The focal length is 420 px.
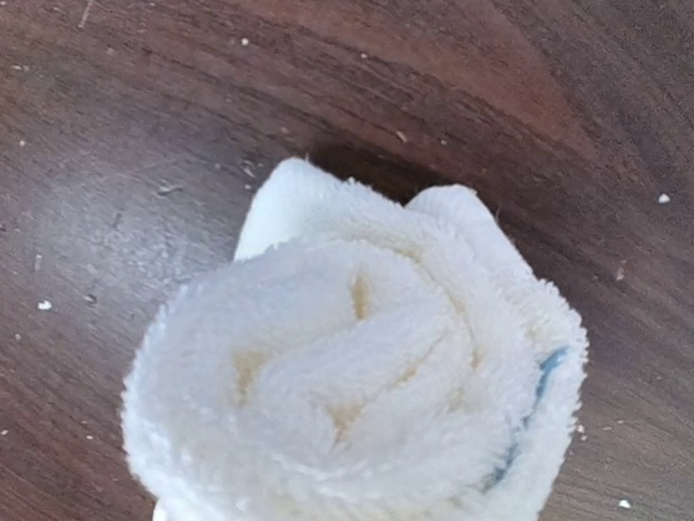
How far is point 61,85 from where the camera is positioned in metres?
0.086

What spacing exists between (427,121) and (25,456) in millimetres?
185

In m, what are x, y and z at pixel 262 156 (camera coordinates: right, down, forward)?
(-0.019, -0.024, 0.093)

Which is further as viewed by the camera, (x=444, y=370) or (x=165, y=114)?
(x=165, y=114)

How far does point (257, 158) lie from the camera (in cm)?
9.3

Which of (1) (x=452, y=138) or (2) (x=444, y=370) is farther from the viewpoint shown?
(1) (x=452, y=138)

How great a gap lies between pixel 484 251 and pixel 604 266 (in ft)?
0.150

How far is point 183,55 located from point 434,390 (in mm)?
88

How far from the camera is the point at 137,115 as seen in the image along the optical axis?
8.9 cm

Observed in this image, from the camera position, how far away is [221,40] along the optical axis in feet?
0.279

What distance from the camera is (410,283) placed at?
72 millimetres

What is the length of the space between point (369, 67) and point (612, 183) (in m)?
0.069

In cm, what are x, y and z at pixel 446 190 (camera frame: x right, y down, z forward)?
(2.1, -1.5, 8.8)

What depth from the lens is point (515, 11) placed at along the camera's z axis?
83 mm

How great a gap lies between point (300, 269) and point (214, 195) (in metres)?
0.039

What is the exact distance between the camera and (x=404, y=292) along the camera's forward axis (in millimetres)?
71

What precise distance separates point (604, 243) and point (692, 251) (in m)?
0.037

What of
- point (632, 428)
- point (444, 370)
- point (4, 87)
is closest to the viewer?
point (444, 370)

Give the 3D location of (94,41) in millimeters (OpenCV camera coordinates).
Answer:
(-64, -55, 83)

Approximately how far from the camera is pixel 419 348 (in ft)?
0.215

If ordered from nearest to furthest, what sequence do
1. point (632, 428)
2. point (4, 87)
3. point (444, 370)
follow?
point (444, 370), point (4, 87), point (632, 428)

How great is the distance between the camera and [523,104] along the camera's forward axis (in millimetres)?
90

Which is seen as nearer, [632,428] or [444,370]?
[444,370]
